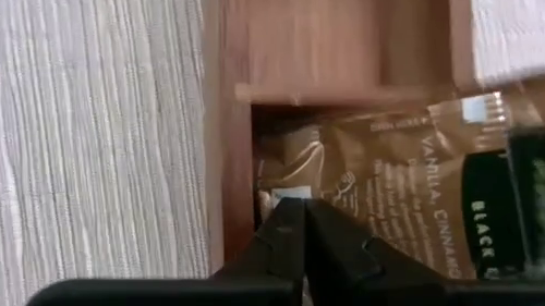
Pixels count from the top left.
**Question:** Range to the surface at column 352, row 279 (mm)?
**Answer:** 62 mm

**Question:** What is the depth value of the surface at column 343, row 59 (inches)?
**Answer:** 5.6 in

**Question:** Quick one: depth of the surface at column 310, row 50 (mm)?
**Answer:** 139 mm

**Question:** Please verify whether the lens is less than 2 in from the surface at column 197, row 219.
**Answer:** no

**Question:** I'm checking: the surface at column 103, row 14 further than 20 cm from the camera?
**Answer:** no

